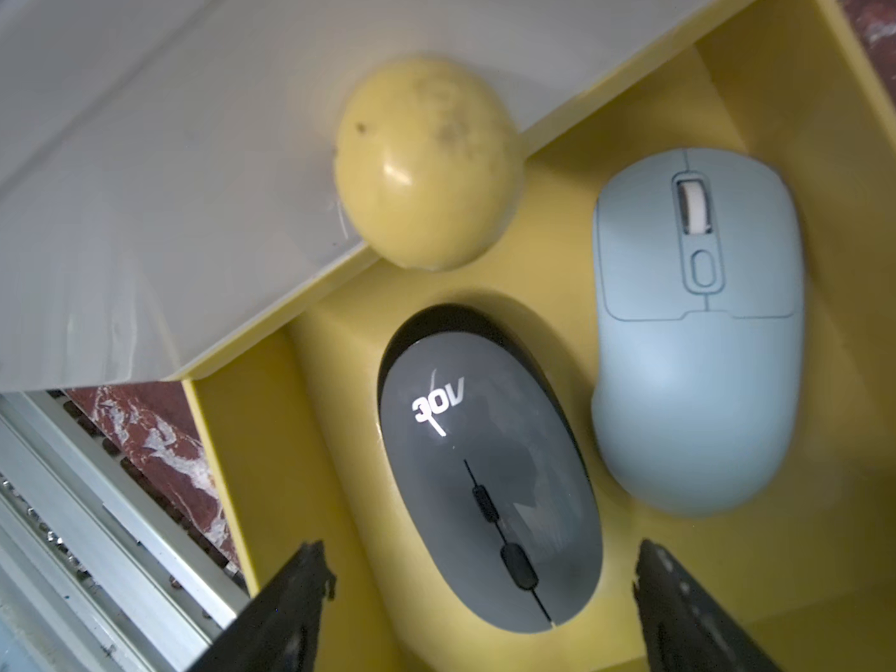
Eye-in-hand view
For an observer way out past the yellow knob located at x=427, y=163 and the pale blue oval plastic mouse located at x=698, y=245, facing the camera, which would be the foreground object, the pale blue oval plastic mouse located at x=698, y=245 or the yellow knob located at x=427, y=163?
The pale blue oval plastic mouse.
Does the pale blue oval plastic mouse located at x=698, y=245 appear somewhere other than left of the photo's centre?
Yes.
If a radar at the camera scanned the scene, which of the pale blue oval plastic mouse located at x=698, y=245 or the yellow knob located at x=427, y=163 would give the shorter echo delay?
The yellow knob.
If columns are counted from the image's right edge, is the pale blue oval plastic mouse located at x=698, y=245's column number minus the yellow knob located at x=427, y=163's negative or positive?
Negative.
